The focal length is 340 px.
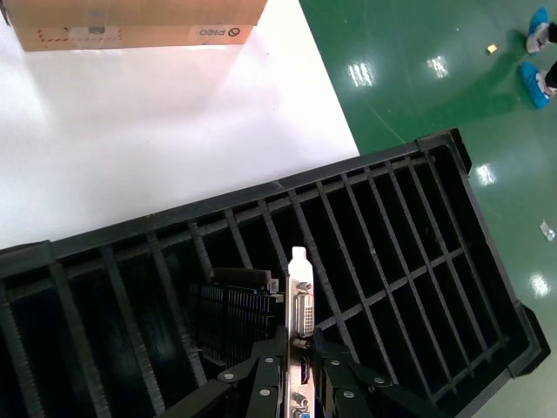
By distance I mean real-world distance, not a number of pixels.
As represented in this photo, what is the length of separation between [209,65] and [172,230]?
0.985ft

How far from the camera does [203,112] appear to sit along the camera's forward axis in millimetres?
487

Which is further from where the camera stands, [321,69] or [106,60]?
[321,69]

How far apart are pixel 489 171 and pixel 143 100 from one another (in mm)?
2038

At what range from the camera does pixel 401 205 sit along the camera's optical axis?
1.447ft

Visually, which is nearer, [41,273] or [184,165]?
[41,273]

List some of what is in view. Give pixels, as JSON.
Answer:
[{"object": "dark heat sink", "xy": [231, 318]}]

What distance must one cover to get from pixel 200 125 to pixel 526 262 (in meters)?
2.119

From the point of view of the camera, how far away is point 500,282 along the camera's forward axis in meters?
0.458

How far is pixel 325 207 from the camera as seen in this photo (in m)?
0.390

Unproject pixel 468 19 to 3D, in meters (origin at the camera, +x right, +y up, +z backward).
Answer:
(1.231, 1.253, -2.203)

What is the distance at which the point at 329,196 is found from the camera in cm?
41.9

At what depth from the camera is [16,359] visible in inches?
9.85

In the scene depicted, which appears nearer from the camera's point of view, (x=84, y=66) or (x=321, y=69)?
(x=84, y=66)

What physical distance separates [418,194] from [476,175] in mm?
1696

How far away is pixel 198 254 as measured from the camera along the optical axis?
12.84 inches

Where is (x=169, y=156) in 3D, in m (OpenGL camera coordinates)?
(-0.148, 0.073, -0.454)

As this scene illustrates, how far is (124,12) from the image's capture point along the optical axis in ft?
1.304
